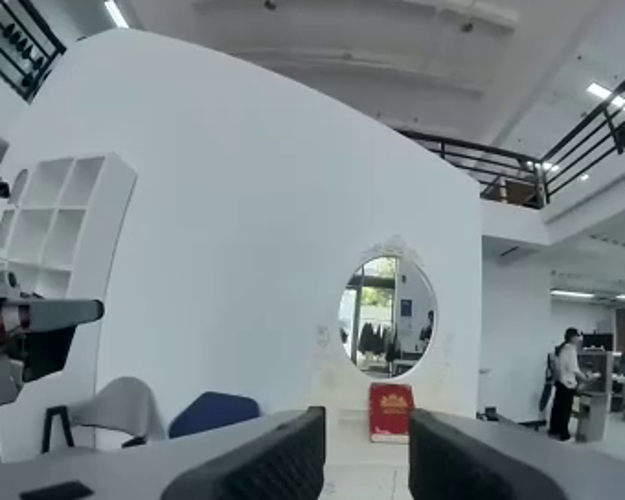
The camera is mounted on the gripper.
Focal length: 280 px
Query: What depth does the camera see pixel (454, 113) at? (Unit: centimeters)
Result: Approximately 529 centimeters.
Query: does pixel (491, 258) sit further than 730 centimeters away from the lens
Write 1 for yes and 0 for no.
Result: 0
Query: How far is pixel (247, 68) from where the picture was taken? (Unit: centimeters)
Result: 172 centimeters or so.
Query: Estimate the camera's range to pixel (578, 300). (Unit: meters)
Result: The depth is 4.02 meters.
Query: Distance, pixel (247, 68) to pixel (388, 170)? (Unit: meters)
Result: 1.20 meters
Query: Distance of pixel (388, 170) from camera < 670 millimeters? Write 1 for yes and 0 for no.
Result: 0
